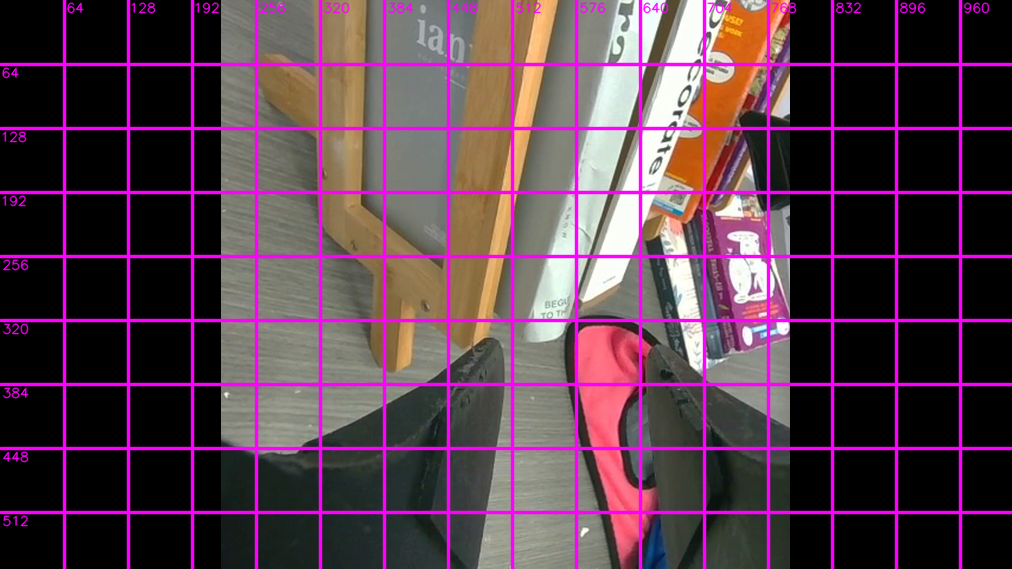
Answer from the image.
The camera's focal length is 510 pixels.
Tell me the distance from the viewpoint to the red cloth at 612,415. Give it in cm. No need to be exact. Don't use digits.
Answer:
fifty centimetres
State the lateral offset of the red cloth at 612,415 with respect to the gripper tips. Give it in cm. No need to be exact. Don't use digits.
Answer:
three centimetres right
